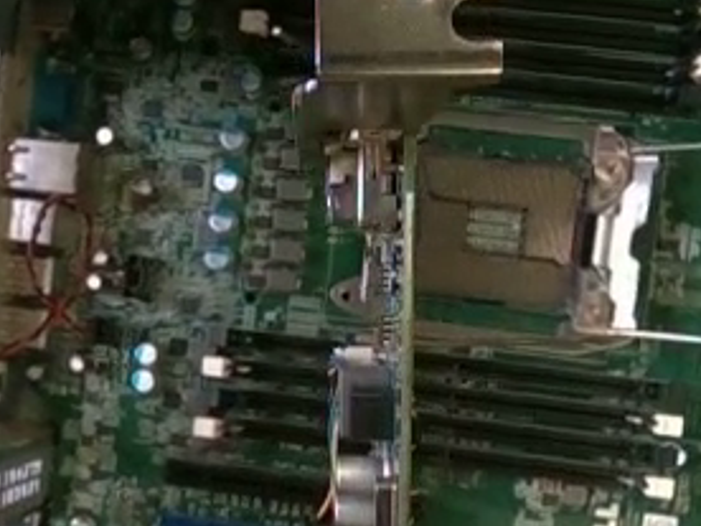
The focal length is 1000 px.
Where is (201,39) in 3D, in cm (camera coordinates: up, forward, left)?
(7.7, 35.4, 5.2)

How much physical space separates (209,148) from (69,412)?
105mm

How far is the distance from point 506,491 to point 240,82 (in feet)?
0.542

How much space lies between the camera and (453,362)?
33.7cm

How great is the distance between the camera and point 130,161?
0.352 metres

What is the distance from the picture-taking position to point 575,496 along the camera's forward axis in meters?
0.332

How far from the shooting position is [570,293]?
0.337 metres

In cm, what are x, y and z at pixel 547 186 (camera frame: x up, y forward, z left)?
(2.4, 34.2, -6.5)

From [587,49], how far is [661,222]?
62 millimetres

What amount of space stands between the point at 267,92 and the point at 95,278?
0.285 feet

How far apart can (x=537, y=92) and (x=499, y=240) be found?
0.163ft

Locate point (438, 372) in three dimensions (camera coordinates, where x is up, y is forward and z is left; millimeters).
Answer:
(-37, 338, -29)

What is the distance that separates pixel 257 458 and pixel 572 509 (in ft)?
0.353

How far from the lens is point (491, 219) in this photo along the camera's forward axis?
13.49 inches

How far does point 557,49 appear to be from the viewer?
34.6 cm

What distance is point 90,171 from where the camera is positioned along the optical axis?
1.107ft

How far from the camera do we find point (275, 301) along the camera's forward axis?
345 mm

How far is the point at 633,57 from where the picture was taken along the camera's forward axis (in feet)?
1.129
